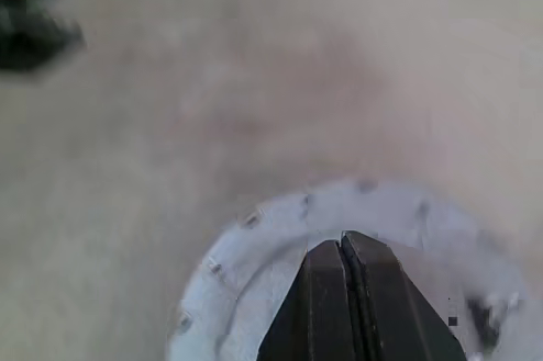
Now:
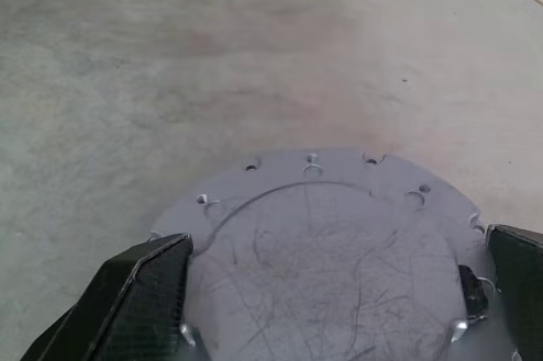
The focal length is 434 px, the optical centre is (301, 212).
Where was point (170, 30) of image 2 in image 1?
[224, 113]
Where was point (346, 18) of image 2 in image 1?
[376, 76]
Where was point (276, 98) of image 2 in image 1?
[320, 162]
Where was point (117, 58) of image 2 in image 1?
[182, 145]
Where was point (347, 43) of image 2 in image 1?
[379, 100]
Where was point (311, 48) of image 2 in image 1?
[347, 111]
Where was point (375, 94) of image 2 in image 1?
[409, 146]
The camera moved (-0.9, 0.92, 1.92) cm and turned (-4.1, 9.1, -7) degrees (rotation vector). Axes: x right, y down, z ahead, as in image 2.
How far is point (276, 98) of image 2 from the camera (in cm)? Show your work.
In image 1: (320, 162)
Lens distortion: small
Without the rotation = (320, 162) rotated by (4.1, -9.1, 7) degrees = (259, 128)
Shift in y = 128 - 98 = 30 px
Pixels from centre = 128 - 212 = -84 px
Depth = (focal length * move down - pixels from centre * move ahead) / shift = (434 * 0.92 - (-84) * 1.92) / 30 = (399.28 - (-161.28)) / 30 = 560.56 / 30 = 18.7 cm
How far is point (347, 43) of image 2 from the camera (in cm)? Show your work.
In image 1: (379, 100)
Lens distortion: small
Without the rotation = (379, 100) rotated by (4.1, -9.1, 7) degrees = (325, 75)
Shift in y = 75 - 43 = 32 px
Pixels from centre = 75 - 212 = -137 px
Depth = (focal length * move down - pixels from centre * move ahead) / shift = (434 * 0.92 - (-137) * 1.92) / 32 = (399.28 - (-263.04)) / 32 = 662.32 / 32 = 20.7 cm
